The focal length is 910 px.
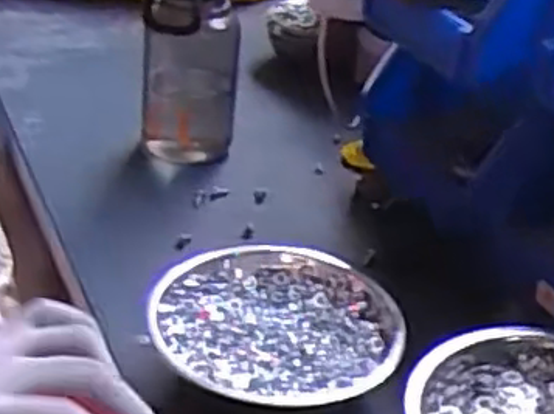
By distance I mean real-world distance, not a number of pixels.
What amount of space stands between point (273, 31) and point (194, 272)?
525 millimetres

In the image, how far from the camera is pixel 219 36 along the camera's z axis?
33.89 inches

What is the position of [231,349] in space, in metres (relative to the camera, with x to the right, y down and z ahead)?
(-0.029, 0.092, 0.595)

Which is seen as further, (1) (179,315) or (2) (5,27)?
(2) (5,27)

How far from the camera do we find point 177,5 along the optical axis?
83.3cm

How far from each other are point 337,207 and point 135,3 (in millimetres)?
522

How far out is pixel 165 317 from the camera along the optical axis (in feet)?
2.02

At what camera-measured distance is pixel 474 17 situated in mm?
683

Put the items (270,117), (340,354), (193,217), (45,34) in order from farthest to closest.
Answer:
1. (45,34)
2. (270,117)
3. (193,217)
4. (340,354)

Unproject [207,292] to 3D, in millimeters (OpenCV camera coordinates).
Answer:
(-50, 61, 654)

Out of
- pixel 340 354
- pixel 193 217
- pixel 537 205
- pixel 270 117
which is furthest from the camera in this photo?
pixel 270 117

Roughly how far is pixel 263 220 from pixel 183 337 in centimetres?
25.2

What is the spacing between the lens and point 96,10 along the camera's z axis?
1226mm

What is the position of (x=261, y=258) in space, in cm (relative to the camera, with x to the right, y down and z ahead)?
(-1.2, 3.8, 68.2)

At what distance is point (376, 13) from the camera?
2.435 ft

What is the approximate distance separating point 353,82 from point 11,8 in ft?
1.60

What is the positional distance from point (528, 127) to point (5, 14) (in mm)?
788

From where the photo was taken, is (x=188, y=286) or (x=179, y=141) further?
(x=179, y=141)

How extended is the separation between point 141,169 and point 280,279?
0.947 feet

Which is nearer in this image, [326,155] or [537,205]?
[537,205]

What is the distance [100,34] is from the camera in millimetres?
1163

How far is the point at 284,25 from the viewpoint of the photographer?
1110 mm

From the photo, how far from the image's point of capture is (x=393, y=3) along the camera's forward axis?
0.72 meters
